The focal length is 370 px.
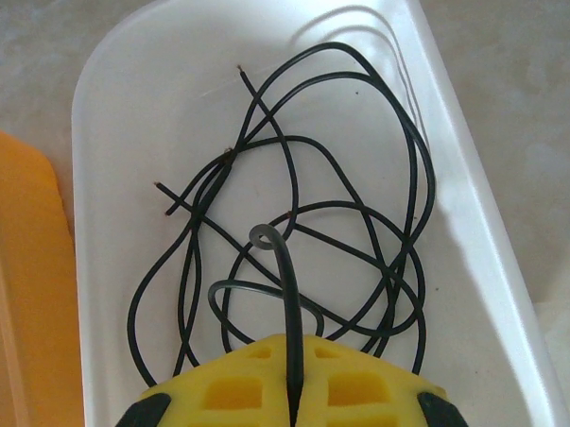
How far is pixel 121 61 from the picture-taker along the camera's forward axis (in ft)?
0.621

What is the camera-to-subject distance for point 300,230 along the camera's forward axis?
19.8cm

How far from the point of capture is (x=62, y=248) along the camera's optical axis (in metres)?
0.224

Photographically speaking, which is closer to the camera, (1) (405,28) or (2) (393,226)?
(1) (405,28)

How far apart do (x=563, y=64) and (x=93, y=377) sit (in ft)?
0.850

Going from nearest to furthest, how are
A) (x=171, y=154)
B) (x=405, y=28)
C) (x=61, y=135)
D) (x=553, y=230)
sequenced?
(x=405, y=28)
(x=553, y=230)
(x=171, y=154)
(x=61, y=135)

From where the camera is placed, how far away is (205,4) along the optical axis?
7.13 inches

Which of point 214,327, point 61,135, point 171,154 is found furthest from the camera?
point 61,135

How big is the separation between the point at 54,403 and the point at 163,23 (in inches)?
7.36

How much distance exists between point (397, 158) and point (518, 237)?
6.8 cm

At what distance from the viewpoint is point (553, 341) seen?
0.526 feet

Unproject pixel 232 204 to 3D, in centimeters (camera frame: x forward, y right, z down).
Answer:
(21.4, -3.0, -0.5)

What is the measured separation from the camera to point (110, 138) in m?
0.190

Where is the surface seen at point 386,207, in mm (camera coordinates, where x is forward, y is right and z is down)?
(189, 51, -3)

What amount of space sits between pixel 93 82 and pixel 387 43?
0.471ft

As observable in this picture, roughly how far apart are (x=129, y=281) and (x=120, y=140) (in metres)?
0.074

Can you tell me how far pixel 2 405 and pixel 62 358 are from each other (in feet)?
0.101

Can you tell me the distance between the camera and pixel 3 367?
0.157 meters

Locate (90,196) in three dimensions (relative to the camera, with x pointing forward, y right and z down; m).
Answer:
(0.170, -0.090, -0.008)

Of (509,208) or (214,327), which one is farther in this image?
(214,327)

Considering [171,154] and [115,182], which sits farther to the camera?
[171,154]

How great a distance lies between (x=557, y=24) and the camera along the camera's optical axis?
0.188 metres

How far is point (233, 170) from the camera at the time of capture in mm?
218
